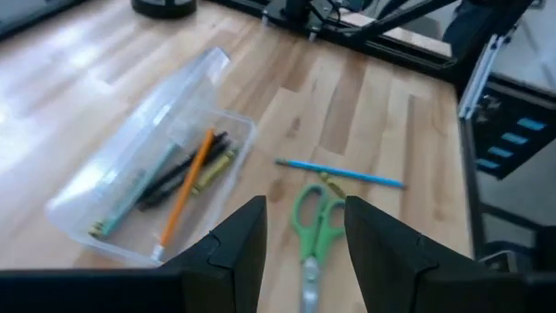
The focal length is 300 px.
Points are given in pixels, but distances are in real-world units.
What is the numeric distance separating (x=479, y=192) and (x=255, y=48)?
0.447 meters

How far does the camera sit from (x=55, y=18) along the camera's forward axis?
20.61 inches

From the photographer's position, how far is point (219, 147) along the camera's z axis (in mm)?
393

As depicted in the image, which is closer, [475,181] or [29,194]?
[29,194]

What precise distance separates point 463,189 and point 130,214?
44.0 centimetres

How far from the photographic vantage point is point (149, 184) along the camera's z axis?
346 mm

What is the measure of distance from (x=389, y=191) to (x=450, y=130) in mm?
208

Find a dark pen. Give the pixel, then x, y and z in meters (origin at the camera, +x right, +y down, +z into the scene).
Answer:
(174, 172), at (-0.123, 0.019, 0.357)

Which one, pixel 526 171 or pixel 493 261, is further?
pixel 526 171

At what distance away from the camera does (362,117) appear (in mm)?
494

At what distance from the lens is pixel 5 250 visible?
280mm

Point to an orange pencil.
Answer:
[185,189]

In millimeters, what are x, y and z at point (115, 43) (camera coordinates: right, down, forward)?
(-275, -192, 509)

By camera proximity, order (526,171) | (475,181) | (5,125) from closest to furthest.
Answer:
(5,125) → (475,181) → (526,171)

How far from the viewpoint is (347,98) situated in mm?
519

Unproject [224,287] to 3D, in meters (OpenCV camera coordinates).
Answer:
(-0.010, 0.024, 0.055)

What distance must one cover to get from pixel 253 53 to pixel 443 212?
41.3 centimetres

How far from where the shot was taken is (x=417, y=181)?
1.388 feet

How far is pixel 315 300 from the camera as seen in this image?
295 mm
